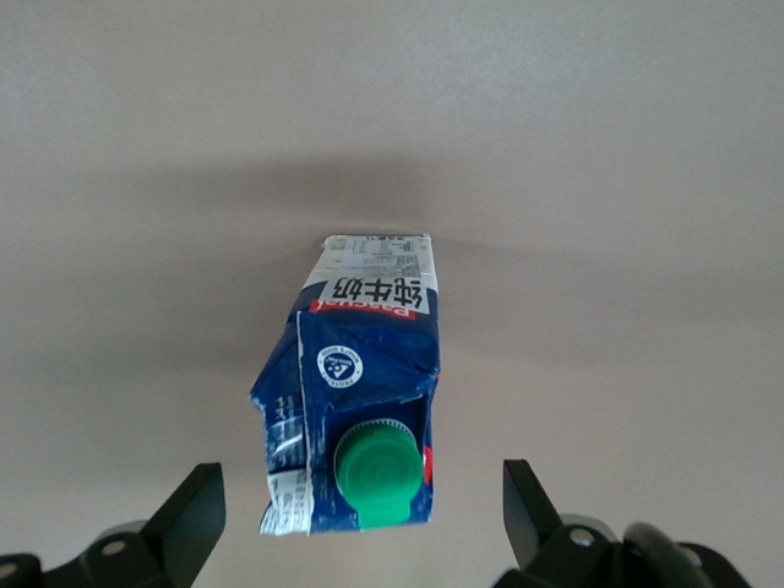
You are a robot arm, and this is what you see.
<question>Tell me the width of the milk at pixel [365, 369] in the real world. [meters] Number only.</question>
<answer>0.067</answer>
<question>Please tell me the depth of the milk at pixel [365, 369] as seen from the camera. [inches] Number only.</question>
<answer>6.9</answer>
